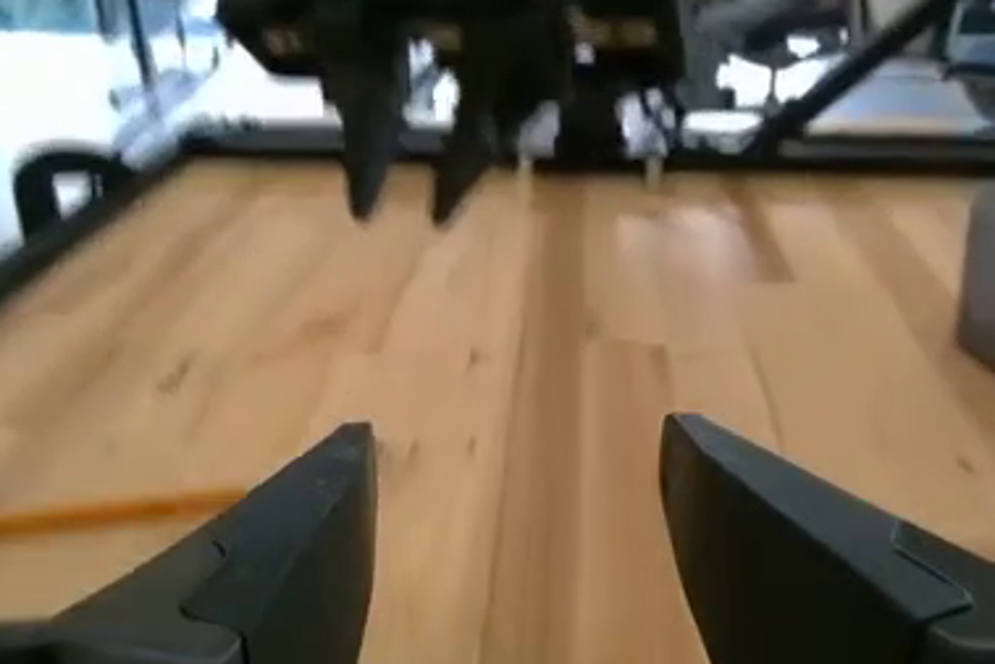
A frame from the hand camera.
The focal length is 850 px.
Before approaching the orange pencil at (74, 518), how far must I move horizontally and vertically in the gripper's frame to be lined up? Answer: It's 15.9 cm left and 14.3 cm down.
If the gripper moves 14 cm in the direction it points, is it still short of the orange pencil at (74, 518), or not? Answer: yep
